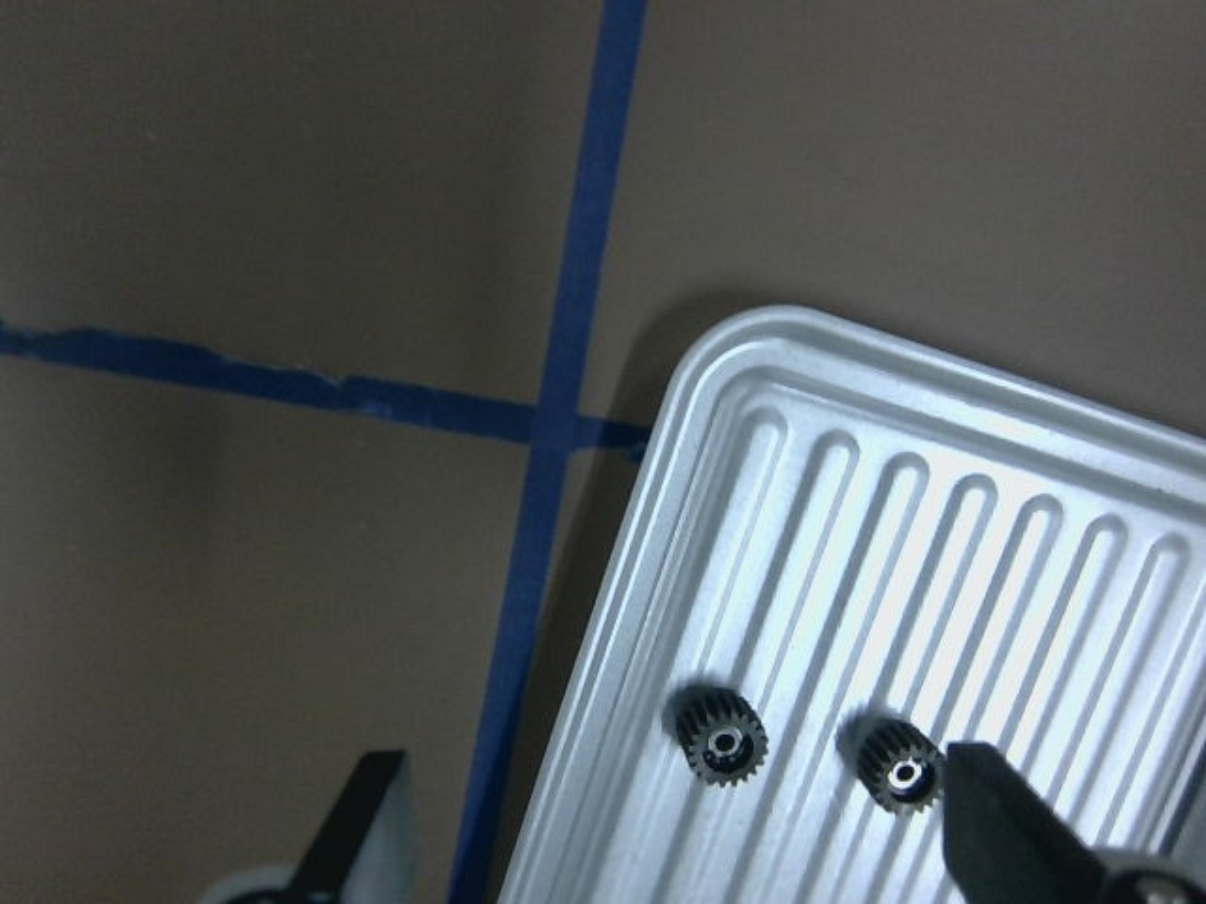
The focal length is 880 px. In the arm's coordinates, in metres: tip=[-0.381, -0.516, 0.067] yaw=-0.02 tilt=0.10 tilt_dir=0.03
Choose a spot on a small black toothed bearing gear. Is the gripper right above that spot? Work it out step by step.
Small black toothed bearing gear: at (722, 735)
Spot straight below the gripper: (625, 644)
Gap right in the picture ≈ 0.026 m
Gap up in the picture ≈ -0.025 m
Picture right, in the arm's axes = (cos(yaw), sin(yaw)) = (cos(-0.02), sin(-0.02)) = (1.000, -0.020)
Picture up, in the arm's axes = (-sin(yaw), cos(yaw)) = (0.020, 1.000)
Move = gap right * picture right + gap up * picture up = 0.026 * (1.000, -0.020) + (-0.025) * (0.020, 1.000) = (0.025, -0.026) m
Target = tip + move = (-0.381, -0.516) + (0.025, -0.026) = (-0.356, -0.542) m
Distance to move = sqrt(0.025^2 + (-0.026)^2) = 0.036 m
Lined up (within 0.02 m)? 0.036 >= 0.02, so no
